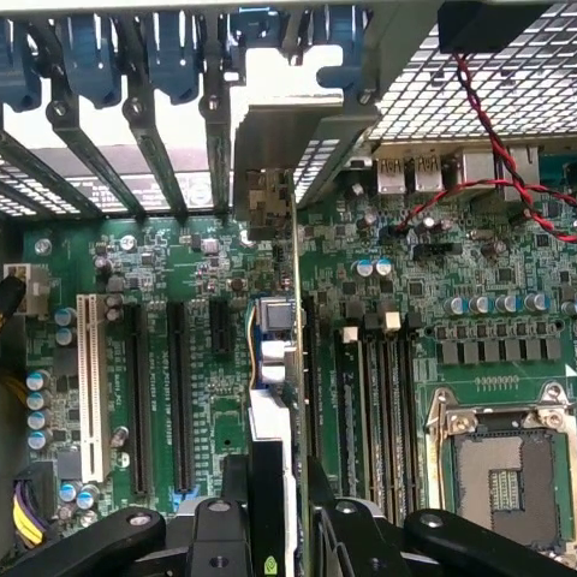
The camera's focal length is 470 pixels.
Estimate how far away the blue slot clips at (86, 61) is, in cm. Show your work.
Actual size ≈ 1.1 cm
Edges: (66, 66), (113, 56)
Size in pixels = √((113 - 66)² + (66 - 56)²) = 48 px
Distance = focal length · actual size / size in pixels = 470 · 1.1 / 48 = 10.8 cm
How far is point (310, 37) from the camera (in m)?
0.115
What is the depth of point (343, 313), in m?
0.233
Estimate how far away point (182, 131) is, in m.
0.139
